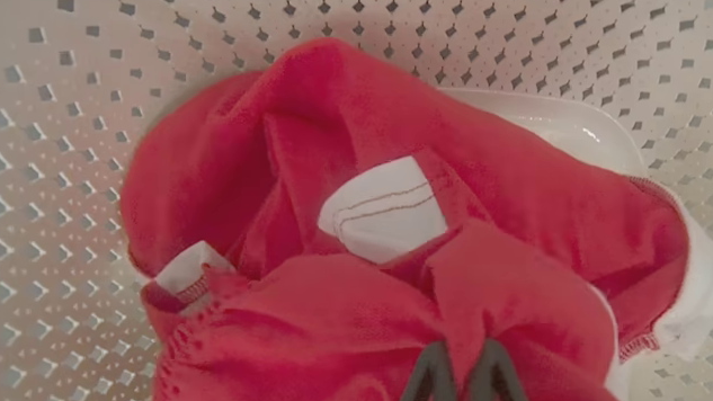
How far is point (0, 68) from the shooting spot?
181mm

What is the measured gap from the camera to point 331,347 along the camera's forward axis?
4.70 inches

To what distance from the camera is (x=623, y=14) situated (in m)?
0.176

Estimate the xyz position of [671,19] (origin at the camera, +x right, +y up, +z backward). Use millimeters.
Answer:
(100, 59, -166)

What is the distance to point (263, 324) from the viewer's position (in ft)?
0.419

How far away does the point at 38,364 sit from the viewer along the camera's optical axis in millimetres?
196

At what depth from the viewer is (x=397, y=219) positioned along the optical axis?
150mm

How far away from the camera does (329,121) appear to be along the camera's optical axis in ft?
0.572

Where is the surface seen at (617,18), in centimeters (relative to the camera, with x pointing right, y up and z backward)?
(8.7, 6.1, -17.8)

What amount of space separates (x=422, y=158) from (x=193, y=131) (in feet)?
0.257

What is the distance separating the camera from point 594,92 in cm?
20.9

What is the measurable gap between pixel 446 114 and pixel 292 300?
7.2 centimetres

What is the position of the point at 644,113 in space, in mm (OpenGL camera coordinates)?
(108, 34, -195)

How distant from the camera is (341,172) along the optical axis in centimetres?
17.0
